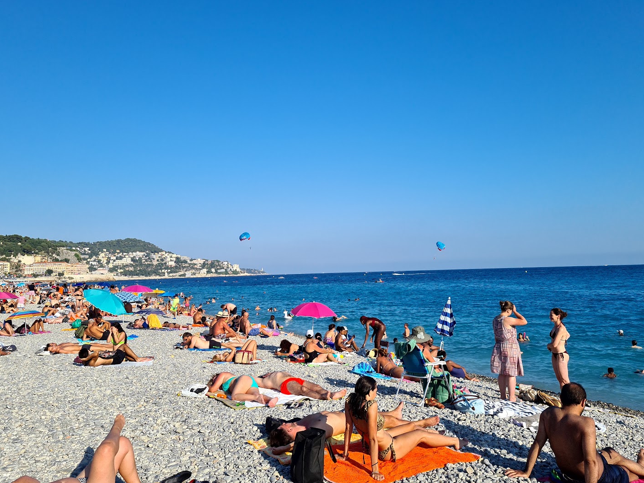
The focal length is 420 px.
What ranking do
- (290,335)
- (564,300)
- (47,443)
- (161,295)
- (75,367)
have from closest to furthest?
1. (47,443)
2. (75,367)
3. (290,335)
4. (564,300)
5. (161,295)

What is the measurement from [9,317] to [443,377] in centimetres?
2349

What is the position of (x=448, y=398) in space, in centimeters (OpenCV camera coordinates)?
(230, 286, 792)

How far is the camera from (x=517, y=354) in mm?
8089

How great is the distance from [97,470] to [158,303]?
34487mm

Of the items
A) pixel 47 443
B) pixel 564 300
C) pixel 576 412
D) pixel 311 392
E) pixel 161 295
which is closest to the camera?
pixel 576 412

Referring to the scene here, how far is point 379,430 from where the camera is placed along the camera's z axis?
500 cm

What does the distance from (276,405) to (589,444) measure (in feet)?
15.7

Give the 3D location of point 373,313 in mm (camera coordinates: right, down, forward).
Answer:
(3948, 5627, 33172)

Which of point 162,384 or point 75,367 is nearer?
point 162,384

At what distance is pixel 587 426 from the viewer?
420 cm

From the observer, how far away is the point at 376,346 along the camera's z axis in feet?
47.2

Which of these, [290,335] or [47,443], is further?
[290,335]

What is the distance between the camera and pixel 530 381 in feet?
40.9

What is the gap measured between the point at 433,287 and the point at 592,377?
195 ft

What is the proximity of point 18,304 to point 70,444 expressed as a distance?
3007cm

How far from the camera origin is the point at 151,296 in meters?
61.9

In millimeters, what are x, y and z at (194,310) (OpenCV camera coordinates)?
(-8494, 4620, 28005)

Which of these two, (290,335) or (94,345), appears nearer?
(94,345)

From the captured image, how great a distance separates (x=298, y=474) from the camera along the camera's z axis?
4.64m

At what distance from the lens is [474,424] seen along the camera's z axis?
6775 millimetres

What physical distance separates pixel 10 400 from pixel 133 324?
14.8 metres

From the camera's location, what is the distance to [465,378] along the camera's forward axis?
12.0 m
